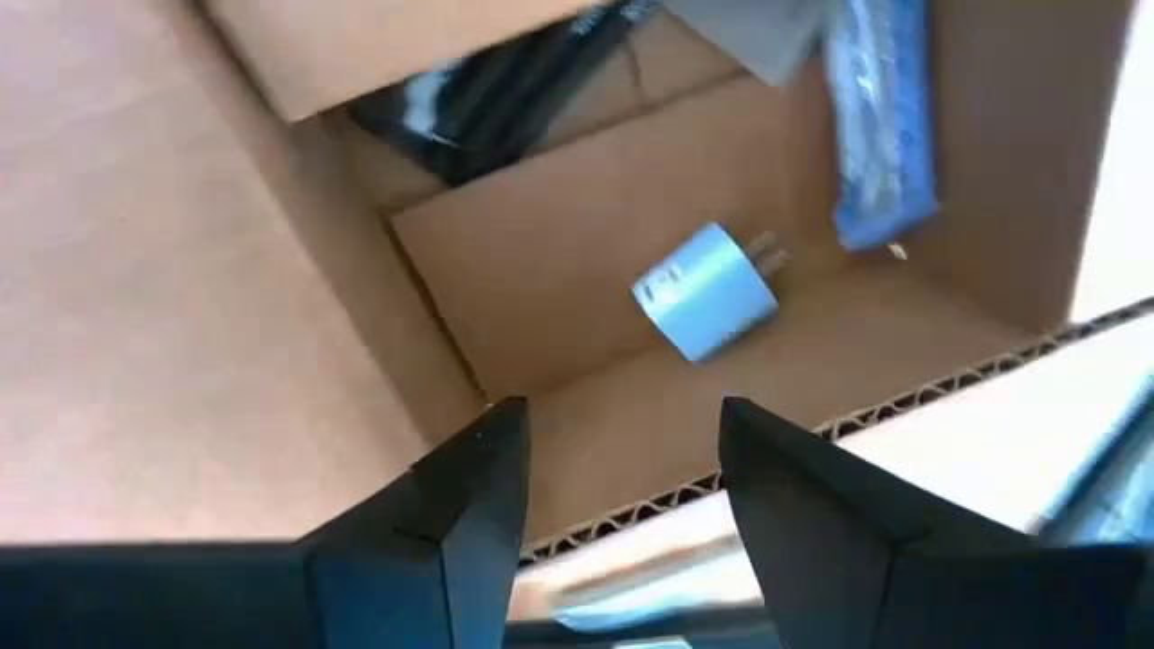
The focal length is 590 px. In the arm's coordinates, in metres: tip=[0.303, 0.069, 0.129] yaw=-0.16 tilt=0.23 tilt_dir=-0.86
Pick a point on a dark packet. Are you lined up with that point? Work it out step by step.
Dark packet: at (505, 91)
Going straight down, the gripper lands at: (540, 201)
Error right in the picture ≈ -0.012 m
Error up in the picture ≈ 0.041 m
Picture right, in the arm's axes = (cos(yaw), sin(yaw)) = (cos(-0.16), sin(-0.16)) = (0.987, -0.159)
Picture up, in the arm's axes = (-sin(yaw), cos(yaw)) = (0.159, 0.987)
Move = error right × picture right + error up × picture up = -0.012 × (0.987, -0.159) + 0.041 × (0.159, 0.987) = (-0.005, 0.042) m
Target = tip + move = (0.303, 0.069) + (-0.005, 0.042) = (0.298, 0.111) m
Length of the move = √((-0.005)² + 0.042²) = 0.042 m
Lined up (within 0.02 m)? 0.042 ≥ 0.02, so no
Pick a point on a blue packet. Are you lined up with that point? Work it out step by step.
Blue packet: at (880, 125)
Going straight down, the gripper lands at: (540, 201)
Error right in the picture ≈ 0.123 m
Error up in the picture ≈ 0.030 m
Picture right, in the arm's axes = (cos(yaw), sin(yaw)) = (cos(-0.16), sin(-0.16)) = (0.987, -0.159)
Picture up, in the arm's axes = (-sin(yaw), cos(yaw)) = (0.159, 0.987)
Move = error right × picture right + error up × picture up = 0.123 × (0.987, -0.159) + 0.030 × (0.159, 0.987) = (0.126, 0.010) m
Target = tip + move = (0.303, 0.069) + (0.126, 0.010) = (0.429, 0.079) m
Length of the move = √(0.126² + 0.010²) = 0.126 m
Lined up (within 0.02 m)? 0.126 ≥ 0.02, so no
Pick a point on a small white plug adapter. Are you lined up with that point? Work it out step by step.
Small white plug adapter: at (709, 287)
Going straight down, the gripper lands at: (540, 201)
Error right in the picture ≈ 0.067 m
Error up in the picture ≈ -0.035 m
Picture right, in the arm's axes = (cos(yaw), sin(yaw)) = (cos(-0.16), sin(-0.16)) = (0.987, -0.159)
Picture up, in the arm's axes = (-sin(yaw), cos(yaw)) = (0.159, 0.987)
Move = error right × picture right + error up × picture up = 0.067 × (0.987, -0.159) + (-0.035) × (0.159, 0.987) = (0.061, -0.045) m
Target = tip + move = (0.303, 0.069) + (0.061, -0.045) = (0.364, 0.024) m
Length of the move = √(0.061² + (-0.045)²) = 0.076 m
Lined up (within 0.02 m)? 0.076 ≥ 0.02, so no
